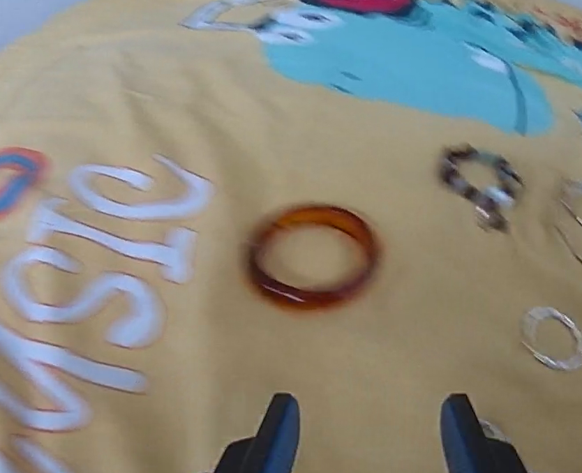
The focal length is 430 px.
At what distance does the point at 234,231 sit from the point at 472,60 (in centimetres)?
39.2

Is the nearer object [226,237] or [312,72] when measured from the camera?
[226,237]

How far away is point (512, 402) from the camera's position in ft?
0.575

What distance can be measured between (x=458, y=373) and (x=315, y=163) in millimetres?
174

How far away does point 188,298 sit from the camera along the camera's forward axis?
0.713 ft

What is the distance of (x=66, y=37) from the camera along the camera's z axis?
0.553 metres

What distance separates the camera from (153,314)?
0.210m

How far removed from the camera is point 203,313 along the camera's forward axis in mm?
211

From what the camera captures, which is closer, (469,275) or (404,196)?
(469,275)

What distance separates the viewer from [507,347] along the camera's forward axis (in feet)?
0.647

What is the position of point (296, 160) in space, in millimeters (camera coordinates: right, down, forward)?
(3, -54, 302)

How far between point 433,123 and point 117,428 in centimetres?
31.6

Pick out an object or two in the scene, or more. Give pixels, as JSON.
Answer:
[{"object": "amber bangle", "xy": [314, 265]}, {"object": "bead bracelet", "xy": [480, 179]}]

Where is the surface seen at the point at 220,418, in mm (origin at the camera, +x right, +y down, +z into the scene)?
(-33, 77, 172)

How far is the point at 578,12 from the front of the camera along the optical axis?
2.671ft

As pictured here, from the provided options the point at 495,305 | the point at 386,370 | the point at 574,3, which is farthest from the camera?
the point at 574,3

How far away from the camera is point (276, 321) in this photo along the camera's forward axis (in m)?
0.209

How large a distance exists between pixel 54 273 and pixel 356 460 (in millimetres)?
195
